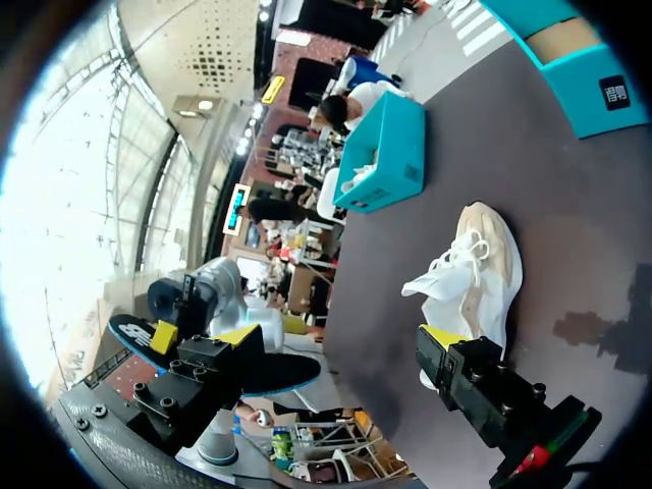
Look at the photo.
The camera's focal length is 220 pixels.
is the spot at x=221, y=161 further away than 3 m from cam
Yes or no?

yes

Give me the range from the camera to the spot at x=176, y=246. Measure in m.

4.86 m

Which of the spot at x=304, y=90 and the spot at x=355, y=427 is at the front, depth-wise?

the spot at x=355, y=427

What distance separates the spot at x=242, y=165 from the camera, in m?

5.28 m

